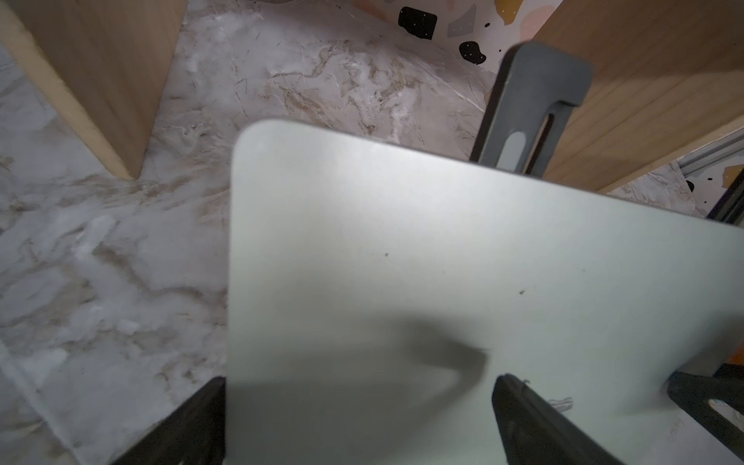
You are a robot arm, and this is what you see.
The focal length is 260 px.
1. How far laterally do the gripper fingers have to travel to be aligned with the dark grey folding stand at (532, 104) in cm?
That's 5.1 centimetres to the right.
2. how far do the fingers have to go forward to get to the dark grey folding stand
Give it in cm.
2.9 centimetres from the fingertips.
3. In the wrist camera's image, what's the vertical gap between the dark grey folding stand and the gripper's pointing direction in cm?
Offset is 8.7 centimetres up.
